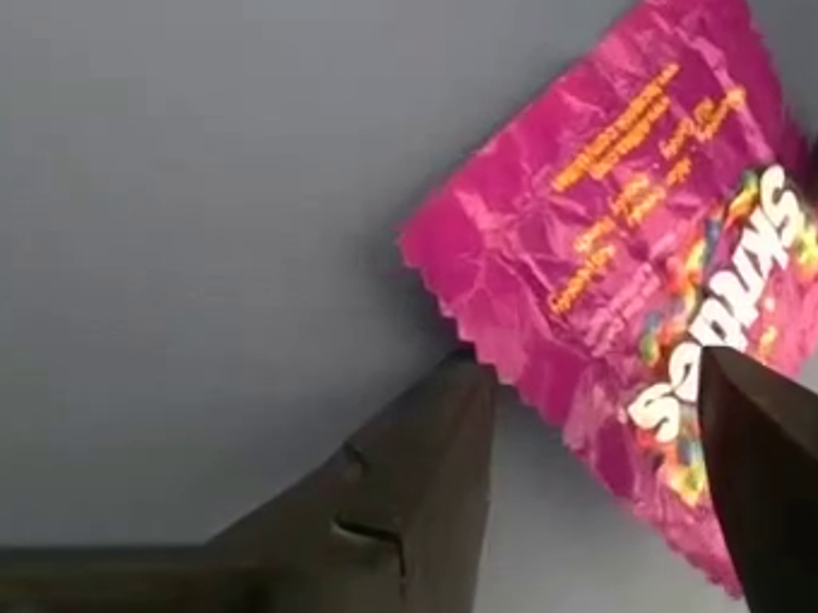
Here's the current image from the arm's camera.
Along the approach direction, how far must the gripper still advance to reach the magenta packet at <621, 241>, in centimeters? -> Around 0.7 cm forward.
